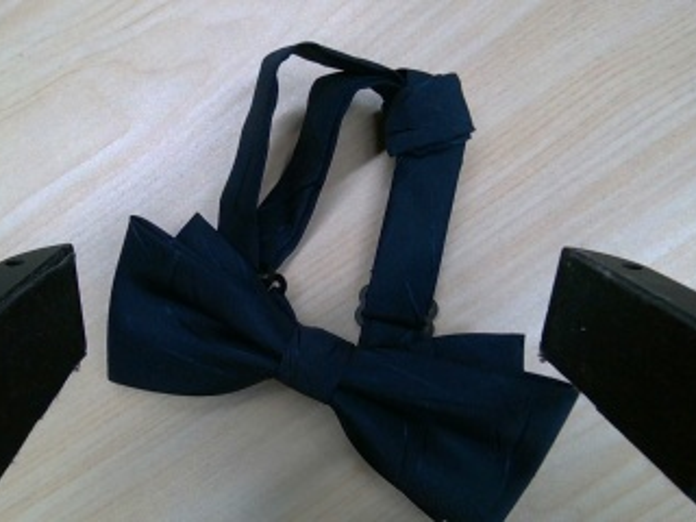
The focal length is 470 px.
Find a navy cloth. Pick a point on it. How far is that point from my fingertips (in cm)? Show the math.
Where the fingertips would meet: pixel (322, 269), depth ~ 11.2 cm
Navy cloth: pixel (451, 418), depth ~ 10.7 cm
Ahead = object depth - fingertip depth = 10.7 - 11.2 = -0.5 cm
Right of the fingertips ~ 2.9 cm
Down from the fingertips ~ 3.4 cm
Total distance = sqrt(ahead**2 + right**2 + down**2) = sqrt((-0.5)**2 + 2.9**2 + 3.4**2) = 4.5 cm
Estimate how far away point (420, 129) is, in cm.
13.7
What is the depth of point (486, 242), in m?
0.14
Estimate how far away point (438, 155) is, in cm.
13.8
